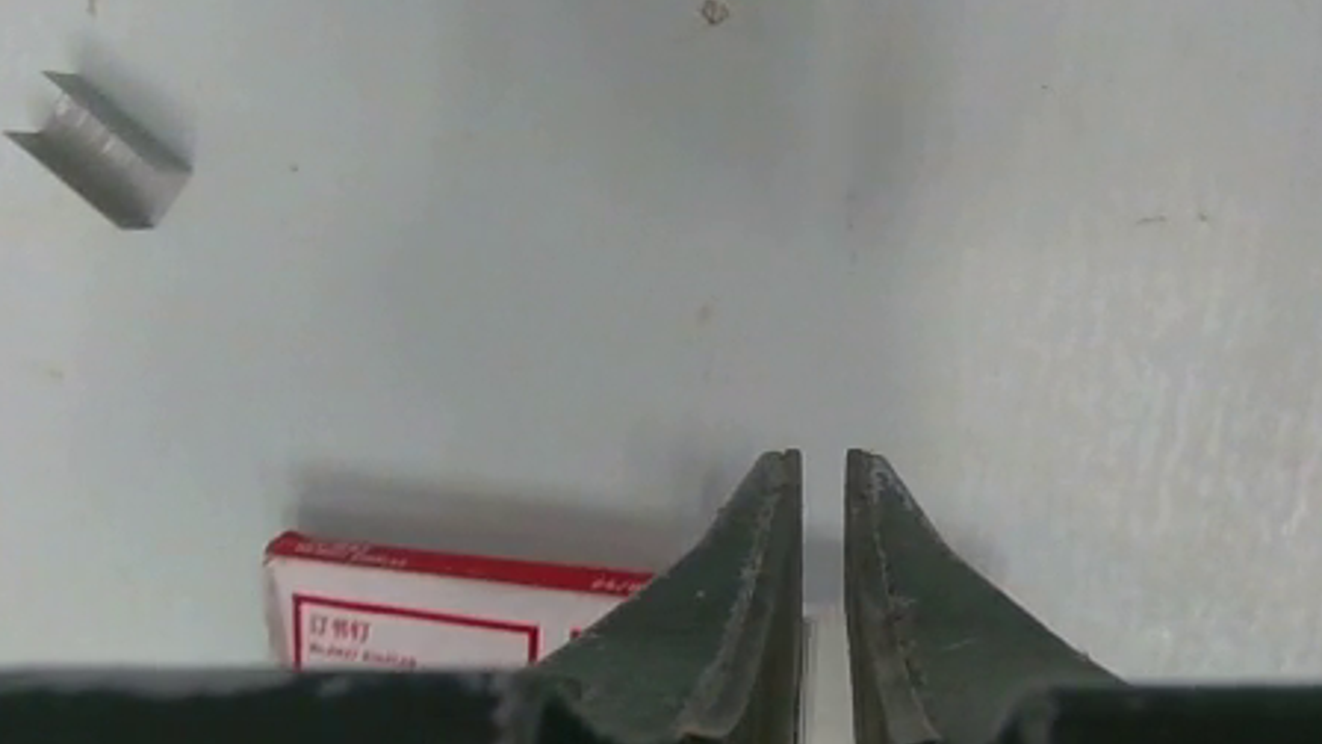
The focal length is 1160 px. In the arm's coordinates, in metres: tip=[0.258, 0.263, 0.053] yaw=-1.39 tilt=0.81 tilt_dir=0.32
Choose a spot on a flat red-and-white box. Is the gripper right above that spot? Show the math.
Flat red-and-white box: at (432, 597)
Spot straight below the gripper: (856, 438)
Offset right in the image ≈ -0.068 m
Offset up in the image ≈ -0.026 m
Image right, in the arm's axes = (cos(yaw), sin(yaw)) = (cos(-1.39), sin(-1.39)) = (0.180, -0.984)
Image up, in the arm's axes = (-sin(yaw), cos(yaw)) = (0.984, 0.180)
Move = offset right × image right + offset up × image up = -0.068 × (0.180, -0.984) + (-0.026) × (0.984, 0.180) = (-0.038, 0.062) m
Target = tip + move = (0.258, 0.263) + (-0.038, 0.062) = (0.220, 0.325) m
Distance to move = √((-0.038)² + 0.062²) = 0.073 m
Lined up (within 0.02 m)? 0.073 ≥ 0.02, so no
